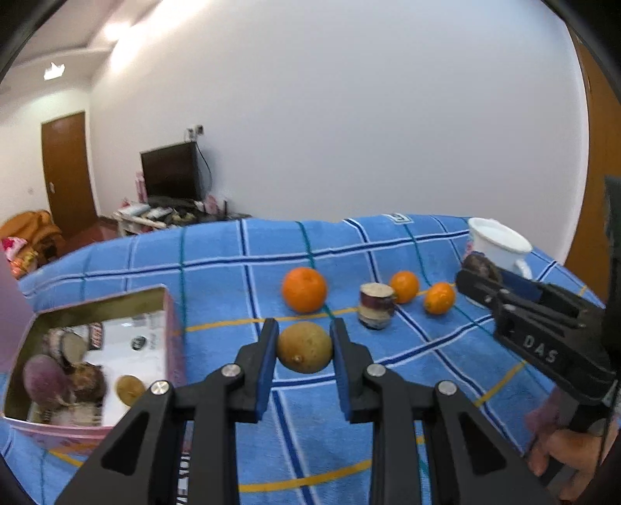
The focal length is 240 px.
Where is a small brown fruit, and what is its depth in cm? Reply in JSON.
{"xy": [302, 348], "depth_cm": 10.2}
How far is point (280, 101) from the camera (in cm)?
111.4
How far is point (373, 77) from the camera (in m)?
0.861
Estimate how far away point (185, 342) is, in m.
0.207
